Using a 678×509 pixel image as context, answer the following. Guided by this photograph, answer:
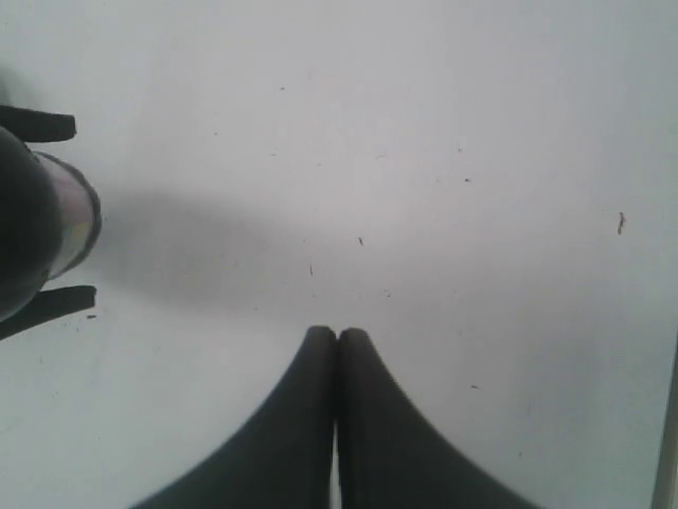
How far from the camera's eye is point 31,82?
0.979 ft

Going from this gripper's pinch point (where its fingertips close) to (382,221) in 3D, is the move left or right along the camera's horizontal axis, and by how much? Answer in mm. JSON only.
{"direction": "right", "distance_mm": 28}

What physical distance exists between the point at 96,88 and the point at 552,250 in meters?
0.288

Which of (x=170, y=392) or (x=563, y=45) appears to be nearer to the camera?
(x=170, y=392)

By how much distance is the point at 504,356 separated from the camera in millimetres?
318

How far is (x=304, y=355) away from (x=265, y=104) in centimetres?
23.6

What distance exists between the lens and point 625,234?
0.330 metres

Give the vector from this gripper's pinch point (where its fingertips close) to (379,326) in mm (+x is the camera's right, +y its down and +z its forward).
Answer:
(26, 24, 191)

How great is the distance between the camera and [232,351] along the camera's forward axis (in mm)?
302

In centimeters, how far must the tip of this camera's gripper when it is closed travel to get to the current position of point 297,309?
18.8

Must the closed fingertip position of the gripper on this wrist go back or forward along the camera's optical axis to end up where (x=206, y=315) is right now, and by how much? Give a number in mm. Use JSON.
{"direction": "forward", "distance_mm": 181}

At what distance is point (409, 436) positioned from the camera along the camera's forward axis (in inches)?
2.99

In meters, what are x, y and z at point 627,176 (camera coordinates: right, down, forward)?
(0.183, -0.035, 0.333)

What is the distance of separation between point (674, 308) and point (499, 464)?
0.148m

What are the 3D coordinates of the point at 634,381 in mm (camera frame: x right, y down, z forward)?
(183, 92, 325)

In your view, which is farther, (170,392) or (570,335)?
(570,335)

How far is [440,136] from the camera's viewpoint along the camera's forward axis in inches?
12.66

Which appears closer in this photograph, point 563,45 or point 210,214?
point 210,214

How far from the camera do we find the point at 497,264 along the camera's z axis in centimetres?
32.1

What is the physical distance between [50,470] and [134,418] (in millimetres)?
51

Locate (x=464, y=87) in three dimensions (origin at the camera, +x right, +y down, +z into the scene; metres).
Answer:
(0.079, -0.089, 0.325)

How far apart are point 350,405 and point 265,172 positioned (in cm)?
23.6

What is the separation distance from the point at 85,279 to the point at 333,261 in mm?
140

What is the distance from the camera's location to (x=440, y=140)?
32.1cm

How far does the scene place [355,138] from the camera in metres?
0.316
